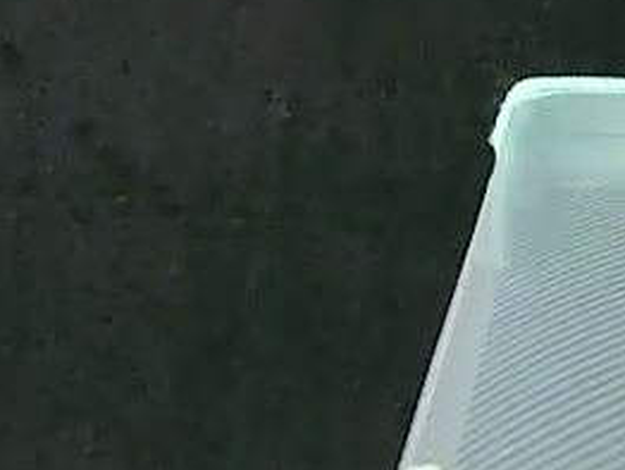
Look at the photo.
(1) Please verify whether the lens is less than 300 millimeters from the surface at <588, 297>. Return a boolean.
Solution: true
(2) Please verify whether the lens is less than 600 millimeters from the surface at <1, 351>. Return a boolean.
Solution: true
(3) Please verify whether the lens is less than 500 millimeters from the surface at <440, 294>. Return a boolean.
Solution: true
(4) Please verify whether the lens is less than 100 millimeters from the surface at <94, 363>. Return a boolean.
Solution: false
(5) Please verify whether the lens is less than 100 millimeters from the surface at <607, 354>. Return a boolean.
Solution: false
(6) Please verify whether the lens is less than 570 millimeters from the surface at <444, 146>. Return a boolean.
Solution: true
